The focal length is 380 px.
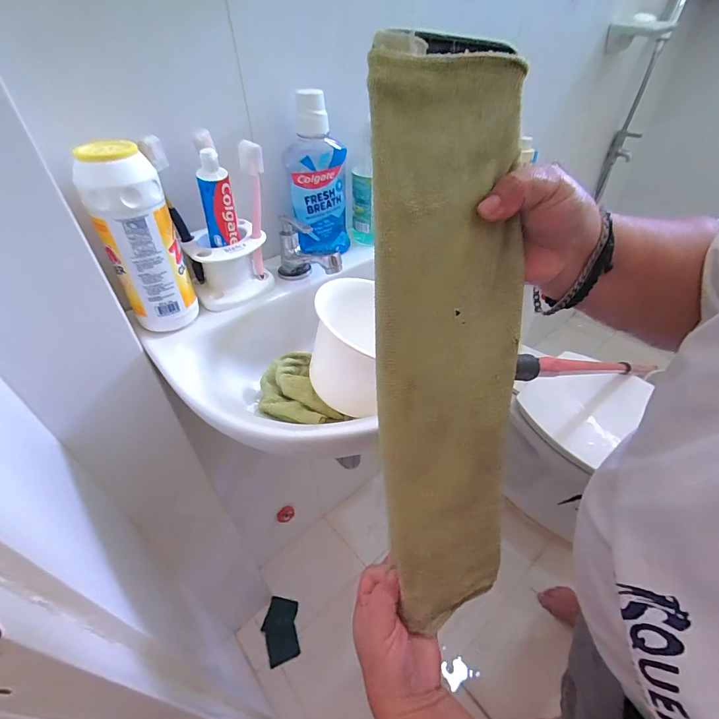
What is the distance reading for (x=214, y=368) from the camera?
1.629 ft

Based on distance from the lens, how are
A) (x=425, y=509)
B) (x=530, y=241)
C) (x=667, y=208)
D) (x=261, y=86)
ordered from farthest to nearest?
(x=667, y=208) > (x=261, y=86) > (x=425, y=509) > (x=530, y=241)

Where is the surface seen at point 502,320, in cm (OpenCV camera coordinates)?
(9.7, -2.6, 26.0)

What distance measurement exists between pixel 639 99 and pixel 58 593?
1.635 meters

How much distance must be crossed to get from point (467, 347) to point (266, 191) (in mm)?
403

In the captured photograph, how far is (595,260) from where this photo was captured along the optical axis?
0.846 ft

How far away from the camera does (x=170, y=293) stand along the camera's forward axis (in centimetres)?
44.6

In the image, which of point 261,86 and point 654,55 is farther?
point 654,55

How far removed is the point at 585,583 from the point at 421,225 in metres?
0.345

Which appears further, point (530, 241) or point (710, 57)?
point (710, 57)

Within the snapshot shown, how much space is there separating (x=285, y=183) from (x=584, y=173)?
1259 mm

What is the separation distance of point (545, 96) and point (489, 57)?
1.038m

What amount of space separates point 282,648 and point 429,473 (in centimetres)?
92.5

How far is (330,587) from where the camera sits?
1.061 metres

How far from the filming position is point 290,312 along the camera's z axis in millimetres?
571

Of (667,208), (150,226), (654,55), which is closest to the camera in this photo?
(150,226)

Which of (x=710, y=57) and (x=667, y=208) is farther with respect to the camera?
(x=667, y=208)

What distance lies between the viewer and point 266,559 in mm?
1053

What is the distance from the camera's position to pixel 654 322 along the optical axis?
304 mm

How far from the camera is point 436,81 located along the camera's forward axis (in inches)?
7.72

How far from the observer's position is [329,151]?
1.691ft

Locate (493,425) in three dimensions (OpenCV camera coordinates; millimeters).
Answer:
(101, 49, 286)

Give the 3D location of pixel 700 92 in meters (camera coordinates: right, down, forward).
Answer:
(0.978, -0.768, 1.096)
